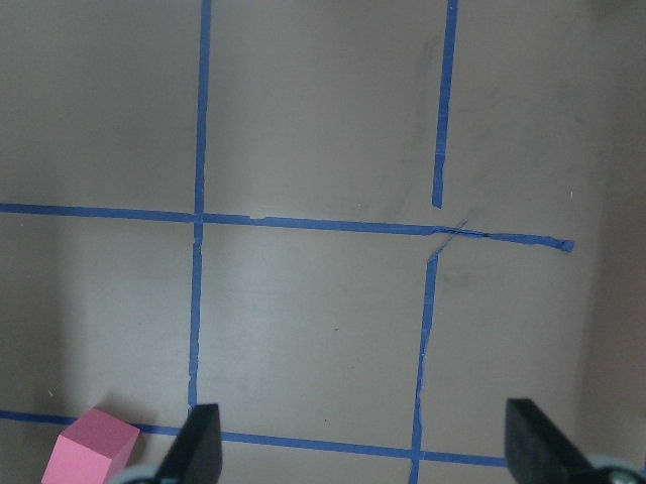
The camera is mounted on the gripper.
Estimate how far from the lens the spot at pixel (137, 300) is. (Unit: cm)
50.4 centimeters.

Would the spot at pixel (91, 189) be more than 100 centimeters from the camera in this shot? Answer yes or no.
no

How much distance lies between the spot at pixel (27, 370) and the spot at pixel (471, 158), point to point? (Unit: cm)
Around 53.3 centimeters.

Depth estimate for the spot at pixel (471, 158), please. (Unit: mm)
Close to 461 millimeters.

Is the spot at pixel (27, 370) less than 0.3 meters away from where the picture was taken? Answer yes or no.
no

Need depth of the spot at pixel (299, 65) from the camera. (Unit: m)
Estimated at 0.465 meters.

